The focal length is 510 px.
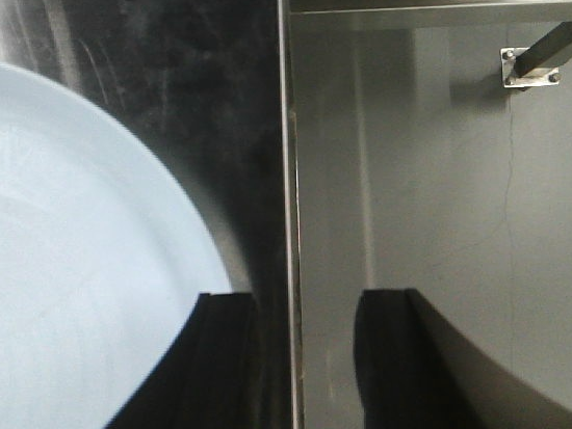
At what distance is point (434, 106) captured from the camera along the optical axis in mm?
940

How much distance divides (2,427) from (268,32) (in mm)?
141

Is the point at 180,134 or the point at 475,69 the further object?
the point at 475,69

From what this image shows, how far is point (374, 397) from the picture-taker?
0.085m

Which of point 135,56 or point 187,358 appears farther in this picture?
point 135,56

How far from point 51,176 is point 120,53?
43mm

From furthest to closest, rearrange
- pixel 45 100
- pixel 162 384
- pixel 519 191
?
pixel 519 191 > pixel 45 100 > pixel 162 384

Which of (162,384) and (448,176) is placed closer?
(162,384)

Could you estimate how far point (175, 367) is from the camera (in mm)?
88

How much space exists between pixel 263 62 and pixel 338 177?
2.772 feet

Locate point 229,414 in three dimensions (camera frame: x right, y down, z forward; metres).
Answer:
(-0.008, 0.028, 0.076)

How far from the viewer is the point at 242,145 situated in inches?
6.26

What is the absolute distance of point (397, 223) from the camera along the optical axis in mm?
964

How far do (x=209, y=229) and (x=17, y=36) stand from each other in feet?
0.279

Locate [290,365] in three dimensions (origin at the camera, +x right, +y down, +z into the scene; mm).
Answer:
(2, 45, 156)

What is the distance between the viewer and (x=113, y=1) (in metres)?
0.164

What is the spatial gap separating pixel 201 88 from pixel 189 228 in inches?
1.78

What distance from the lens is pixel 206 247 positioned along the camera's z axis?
0.145m

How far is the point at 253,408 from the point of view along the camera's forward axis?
93 mm

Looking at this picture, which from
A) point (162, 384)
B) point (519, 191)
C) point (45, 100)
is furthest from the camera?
point (519, 191)

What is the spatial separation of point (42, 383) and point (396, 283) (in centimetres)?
87.1

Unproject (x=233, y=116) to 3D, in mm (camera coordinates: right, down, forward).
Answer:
(-16, -30, 160)

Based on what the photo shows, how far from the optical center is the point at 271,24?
16.3 centimetres
